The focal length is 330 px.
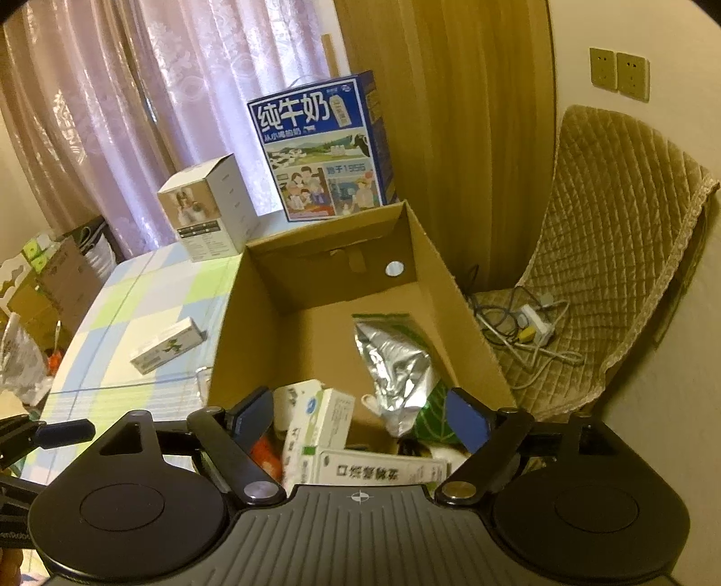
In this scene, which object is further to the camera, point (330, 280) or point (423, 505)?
point (330, 280)

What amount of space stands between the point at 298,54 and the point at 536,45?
3.018ft

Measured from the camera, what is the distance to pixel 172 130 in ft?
3.799

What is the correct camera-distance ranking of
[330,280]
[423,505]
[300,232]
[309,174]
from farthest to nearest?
[309,174], [330,280], [300,232], [423,505]

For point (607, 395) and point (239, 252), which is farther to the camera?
point (607, 395)

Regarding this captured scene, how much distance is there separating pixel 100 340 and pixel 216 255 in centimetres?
31.7

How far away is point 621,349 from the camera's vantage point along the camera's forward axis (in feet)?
1.670

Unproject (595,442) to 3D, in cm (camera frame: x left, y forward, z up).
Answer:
(-5.9, 6.4, -3.3)

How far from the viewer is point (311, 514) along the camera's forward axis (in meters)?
0.047

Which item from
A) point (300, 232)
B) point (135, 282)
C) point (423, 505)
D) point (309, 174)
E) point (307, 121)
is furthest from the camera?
point (135, 282)

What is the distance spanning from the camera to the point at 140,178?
1.264 m

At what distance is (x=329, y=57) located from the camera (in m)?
0.814

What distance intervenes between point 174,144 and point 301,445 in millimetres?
1482

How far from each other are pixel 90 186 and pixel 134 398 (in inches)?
59.05

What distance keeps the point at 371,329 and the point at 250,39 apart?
4.321 ft

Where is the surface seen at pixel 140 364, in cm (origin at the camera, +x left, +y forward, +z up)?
(33.6, 43.3, -8.5)

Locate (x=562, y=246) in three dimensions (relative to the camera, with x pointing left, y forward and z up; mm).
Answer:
(-495, 702, 152)

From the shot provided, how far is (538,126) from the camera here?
2.186 ft

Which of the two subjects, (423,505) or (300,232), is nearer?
(423,505)

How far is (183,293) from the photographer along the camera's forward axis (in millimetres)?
592

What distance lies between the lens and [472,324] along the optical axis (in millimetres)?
243

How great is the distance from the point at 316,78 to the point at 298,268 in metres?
1.122

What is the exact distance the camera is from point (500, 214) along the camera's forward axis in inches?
32.72
